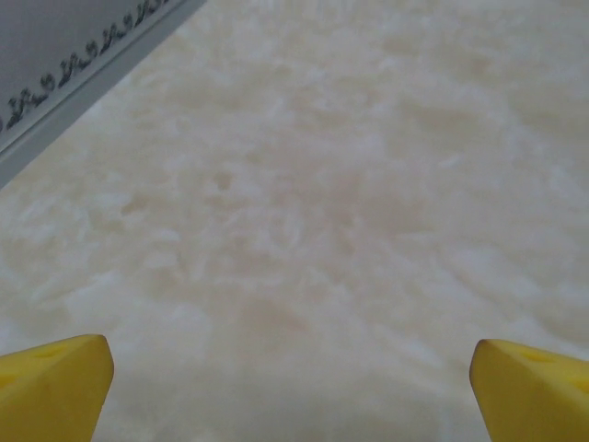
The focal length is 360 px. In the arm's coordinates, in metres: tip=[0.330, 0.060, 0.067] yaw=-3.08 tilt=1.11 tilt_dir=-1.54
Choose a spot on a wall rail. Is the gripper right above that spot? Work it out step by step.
Wall rail: at (84, 70)
Going straight down, the gripper lands at: (280, 402)
Gap right in the picture ≈ -0.191 m
Gap up in the picture ≈ 0.289 m
Picture right, in the arm's axes = (cos(yaw), sin(yaw)) = (cos(-3.08), sin(-3.08)) = (-0.998, -0.062)
Picture up, in the arm's axes = (-sin(yaw), cos(yaw)) = (0.062, -0.998)
Move = gap right × picture right + gap up × picture up = -0.191 × (-0.998, -0.062) + 0.289 × (0.062, -0.998) = (0.209, -0.277) m
Target = tip + move = (0.330, 0.060) + (0.209, -0.277) = (0.539, -0.217) m
Length of the move = √(0.209² + (-0.277)²) = 0.347 m
Lined up (within 0.02 m)? 0.347 ≥ 0.02, so no
